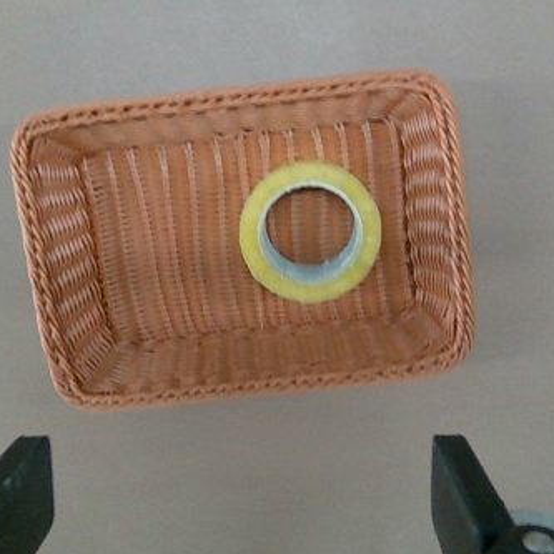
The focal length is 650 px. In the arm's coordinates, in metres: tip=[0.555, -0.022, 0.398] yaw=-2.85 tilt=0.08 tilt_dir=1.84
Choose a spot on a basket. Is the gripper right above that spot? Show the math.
Basket: pixel (64, 252)
Spot straight below the gripper: (273, 204)
Error right in the picture ≈ -0.166 m
Error up in the picture ≈ -0.027 m
Picture right, in the arm's axes = (cos(yaw), sin(yaw)) = (cos(-2.85), sin(-2.85)) = (-0.958, -0.287)
Picture up, in the arm's axes = (-sin(yaw), cos(yaw)) = (0.287, -0.958)
Move = error right · picture right + error up · picture up = -0.166 · (-0.958, -0.287) + (-0.027) · (0.287, -0.958) = (0.151, 0.074) m
New position = tip + move = (0.555, -0.022) + (0.151, 0.074) = (0.706, 0.052) m
Distance to move = √(0.151² + 0.074²) = 0.168 m
Lined up (within 0.02 m)? 0.168 ≥ 0.02, so no
